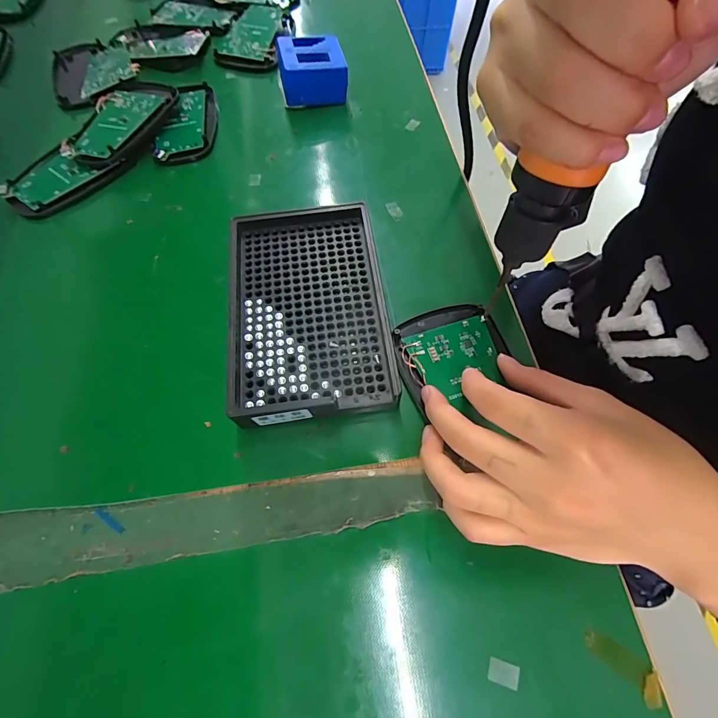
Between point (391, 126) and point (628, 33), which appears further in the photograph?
point (391, 126)

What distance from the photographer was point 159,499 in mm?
198

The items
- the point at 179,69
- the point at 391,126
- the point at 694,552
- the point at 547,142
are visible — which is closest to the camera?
the point at 547,142

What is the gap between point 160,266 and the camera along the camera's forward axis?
26.5cm

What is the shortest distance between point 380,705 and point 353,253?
23.0 cm

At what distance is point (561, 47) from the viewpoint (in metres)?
0.11

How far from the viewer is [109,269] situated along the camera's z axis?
26.8cm

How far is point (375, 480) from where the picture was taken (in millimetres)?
200

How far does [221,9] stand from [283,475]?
0.48 m

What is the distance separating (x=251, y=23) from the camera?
37.2 cm

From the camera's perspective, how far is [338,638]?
17.0 cm

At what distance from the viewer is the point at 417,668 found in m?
0.16

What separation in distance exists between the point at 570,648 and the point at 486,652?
3.7 centimetres

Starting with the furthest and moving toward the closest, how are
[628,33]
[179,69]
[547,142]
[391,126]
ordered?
[179,69]
[391,126]
[547,142]
[628,33]

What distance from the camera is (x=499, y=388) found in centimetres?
17.9

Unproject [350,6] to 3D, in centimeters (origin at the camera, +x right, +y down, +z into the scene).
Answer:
(-1.0, -40.0, 43.3)

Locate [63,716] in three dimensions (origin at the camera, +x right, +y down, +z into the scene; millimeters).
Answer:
(-282, 342, 365)

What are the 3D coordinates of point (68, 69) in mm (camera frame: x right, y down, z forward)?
(-287, -286, 376)

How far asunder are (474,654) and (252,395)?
0.16m

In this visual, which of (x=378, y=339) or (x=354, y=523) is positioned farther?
(x=378, y=339)

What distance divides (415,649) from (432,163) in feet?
1.05

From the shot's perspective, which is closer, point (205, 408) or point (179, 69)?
point (205, 408)

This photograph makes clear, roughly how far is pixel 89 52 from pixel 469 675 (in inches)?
22.77
